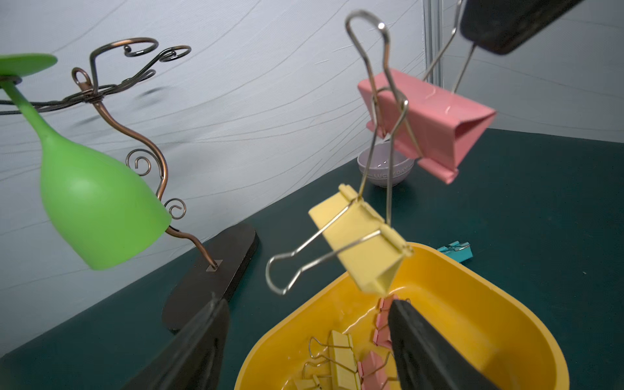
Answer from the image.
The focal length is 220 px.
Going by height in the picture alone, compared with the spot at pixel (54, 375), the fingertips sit higher.
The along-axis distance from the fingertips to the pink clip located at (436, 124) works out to 6 mm.
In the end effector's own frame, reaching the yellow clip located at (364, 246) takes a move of 24 mm to the right, 24 mm up and 12 mm forward.
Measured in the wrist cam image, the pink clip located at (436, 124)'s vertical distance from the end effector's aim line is 74 mm up.
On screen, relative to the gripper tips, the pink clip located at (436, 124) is higher.
